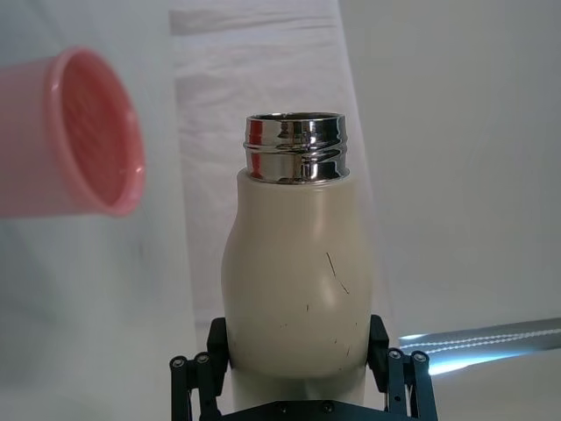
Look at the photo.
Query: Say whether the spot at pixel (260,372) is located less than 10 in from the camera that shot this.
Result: Yes
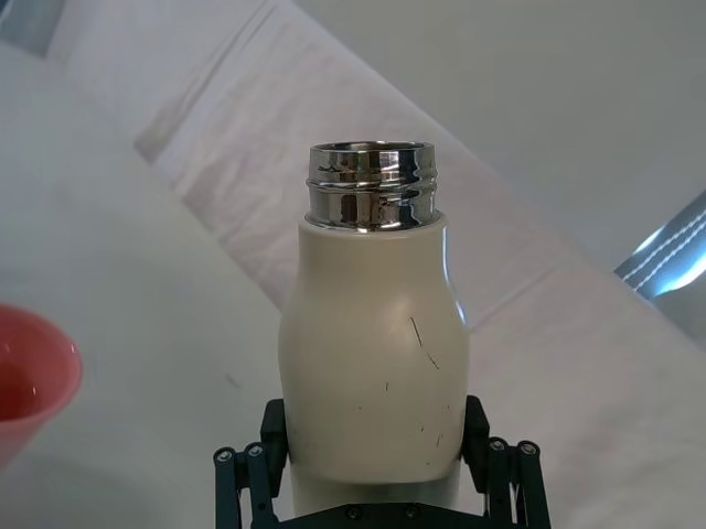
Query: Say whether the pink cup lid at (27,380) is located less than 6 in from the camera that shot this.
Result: No
